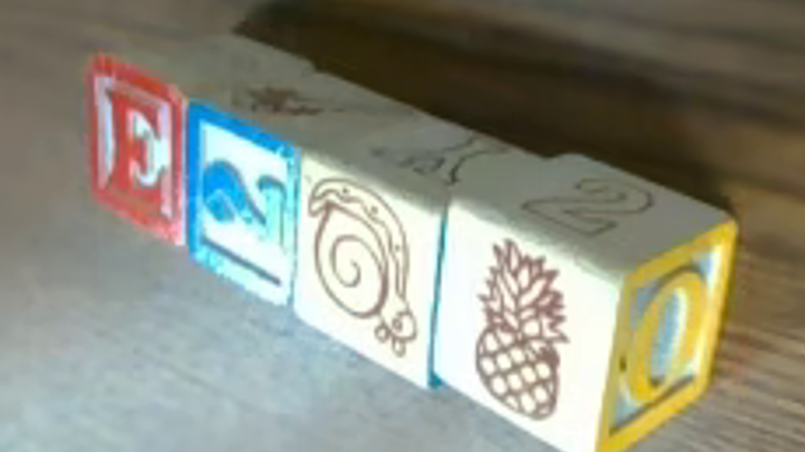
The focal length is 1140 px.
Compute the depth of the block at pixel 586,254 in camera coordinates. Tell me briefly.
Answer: The block at pixel 586,254 has a depth from the camera of 14.8 cm.
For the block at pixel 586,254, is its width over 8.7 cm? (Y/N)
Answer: N
